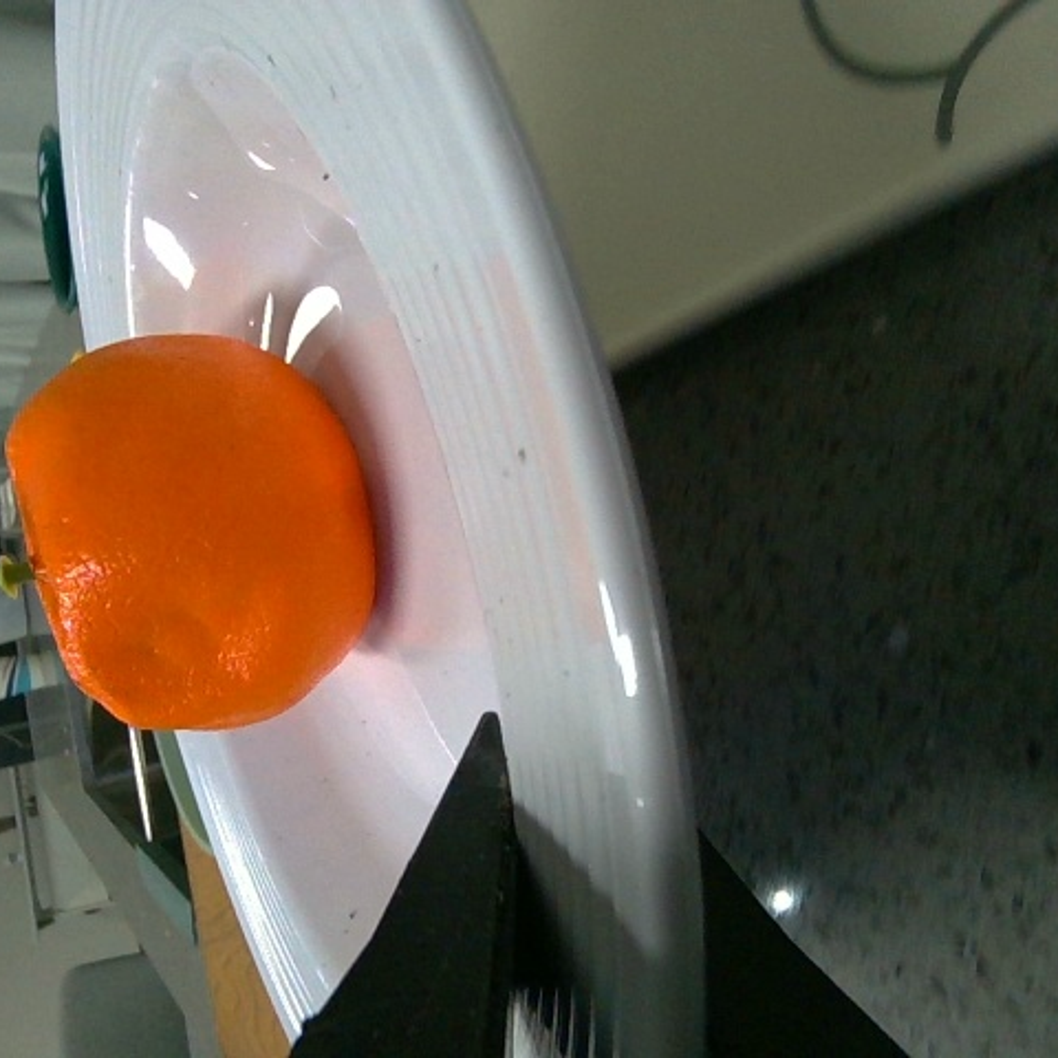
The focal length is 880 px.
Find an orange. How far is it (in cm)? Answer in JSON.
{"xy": [190, 483], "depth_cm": 13.5}
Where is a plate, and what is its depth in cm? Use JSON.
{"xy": [351, 153], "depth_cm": 7.4}
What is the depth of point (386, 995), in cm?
6.1
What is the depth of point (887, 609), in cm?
14.0
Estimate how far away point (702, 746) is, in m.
0.18
